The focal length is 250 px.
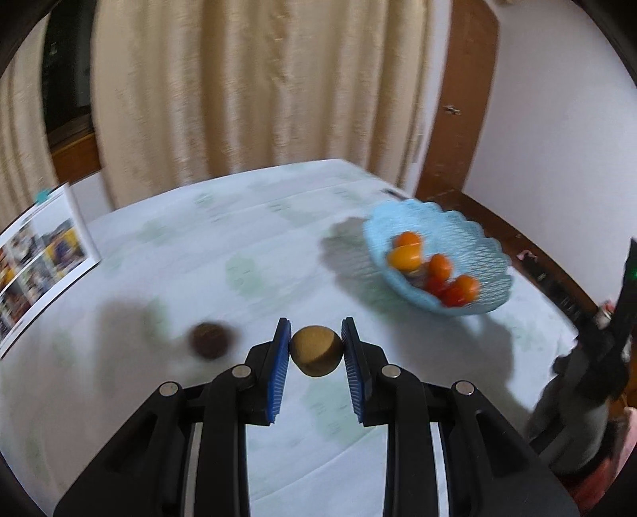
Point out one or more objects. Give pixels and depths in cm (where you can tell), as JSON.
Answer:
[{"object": "photo board", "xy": [36, 254]}, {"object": "round yellow-brown fruit", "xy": [315, 356], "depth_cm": 10.4}, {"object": "light blue lattice basket", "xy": [489, 254], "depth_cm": 29.8}, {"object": "dark brown fruit", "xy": [210, 340], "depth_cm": 20.1}]

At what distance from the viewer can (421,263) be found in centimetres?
29.6

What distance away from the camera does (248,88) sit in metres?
0.561

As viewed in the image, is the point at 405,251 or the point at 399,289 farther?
the point at 405,251

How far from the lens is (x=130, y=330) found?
0.210 meters

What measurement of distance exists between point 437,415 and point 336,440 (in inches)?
5.55

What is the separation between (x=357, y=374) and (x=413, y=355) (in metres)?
0.179

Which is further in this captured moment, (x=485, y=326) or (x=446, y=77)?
(x=446, y=77)

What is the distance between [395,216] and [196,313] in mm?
300

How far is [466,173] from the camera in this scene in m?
2.000

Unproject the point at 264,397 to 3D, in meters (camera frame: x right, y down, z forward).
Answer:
(-0.016, 0.043, 0.068)

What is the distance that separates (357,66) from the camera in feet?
2.102

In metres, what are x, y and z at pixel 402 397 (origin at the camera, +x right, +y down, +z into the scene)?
(0.026, 0.041, 0.063)

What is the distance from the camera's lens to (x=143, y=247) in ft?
1.016

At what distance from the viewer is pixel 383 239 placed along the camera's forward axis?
0.332m

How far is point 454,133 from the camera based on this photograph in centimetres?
144.3

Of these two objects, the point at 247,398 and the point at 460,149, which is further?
the point at 460,149

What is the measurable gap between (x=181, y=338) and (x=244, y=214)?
0.232 m
